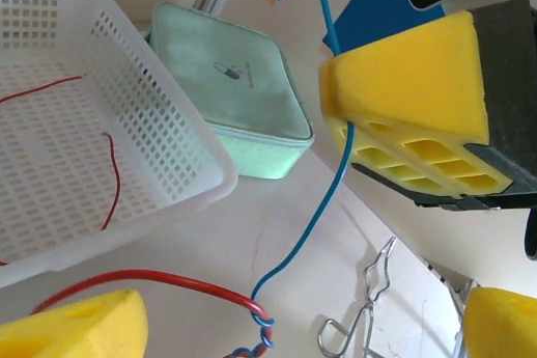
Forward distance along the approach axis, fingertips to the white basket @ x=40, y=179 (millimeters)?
296
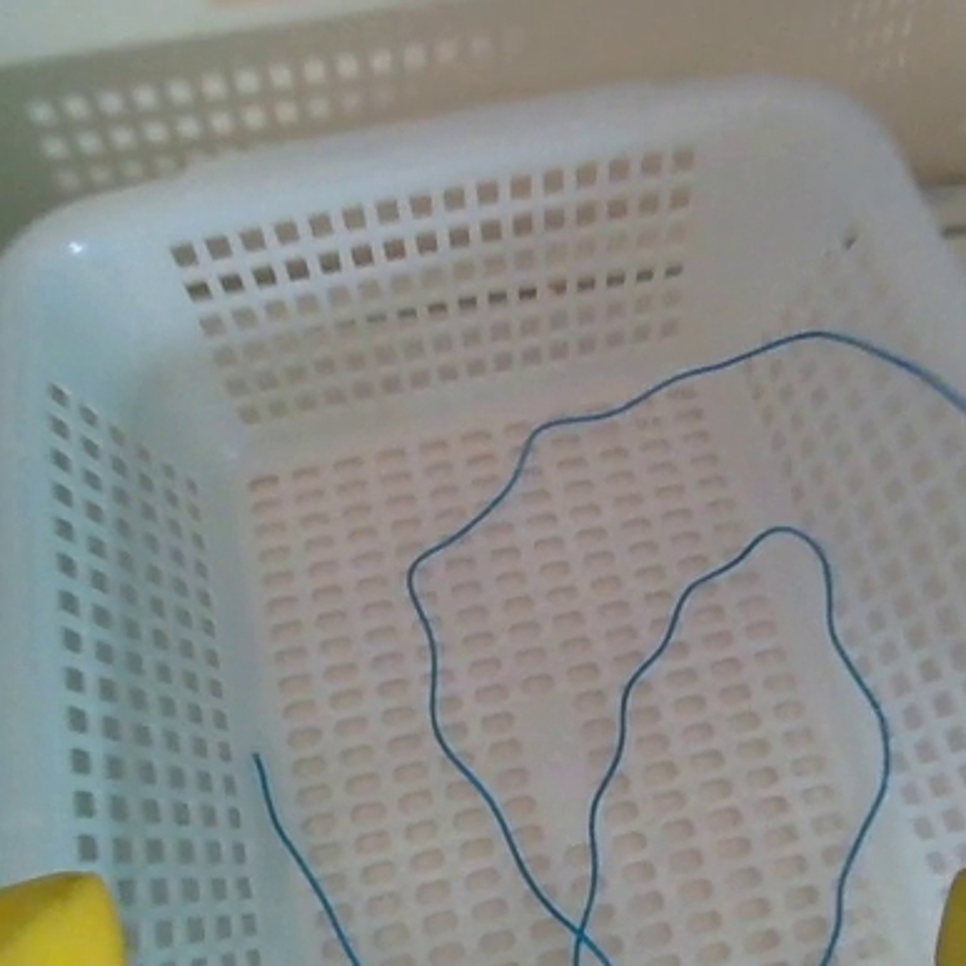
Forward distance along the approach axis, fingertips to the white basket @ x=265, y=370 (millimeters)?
259
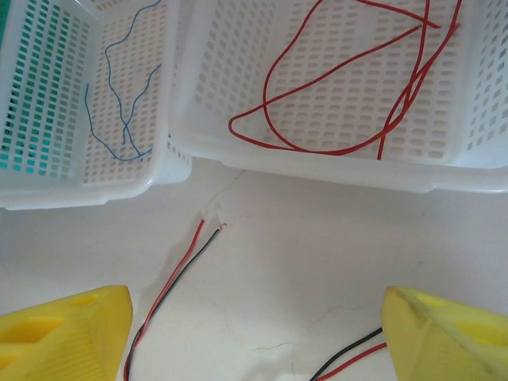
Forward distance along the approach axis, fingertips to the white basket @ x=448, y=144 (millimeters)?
189
